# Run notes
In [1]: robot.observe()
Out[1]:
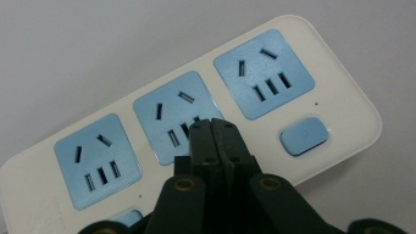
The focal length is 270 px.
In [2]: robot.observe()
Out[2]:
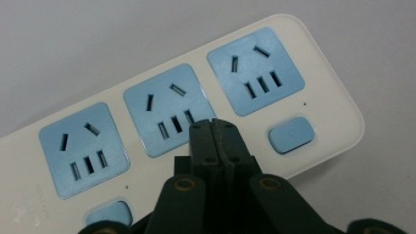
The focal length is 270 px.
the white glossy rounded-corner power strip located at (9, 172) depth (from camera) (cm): 11.8
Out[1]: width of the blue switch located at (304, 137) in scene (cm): 1.2
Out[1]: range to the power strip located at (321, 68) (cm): 12.0
